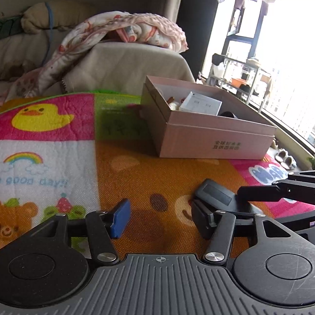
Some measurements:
Q1. Compare the metal rack near x=245, y=71 with point x=24, y=142: which one is closer to the camera?
A1. Point x=24, y=142.

Q2. depth of the open pink box near x=209, y=143
Roughly is fine.
A2. 10 inches.

Q3. distance the open pink box near x=209, y=143 and the white carton near x=201, y=105
Roughly is fine.
A3. 4 inches.

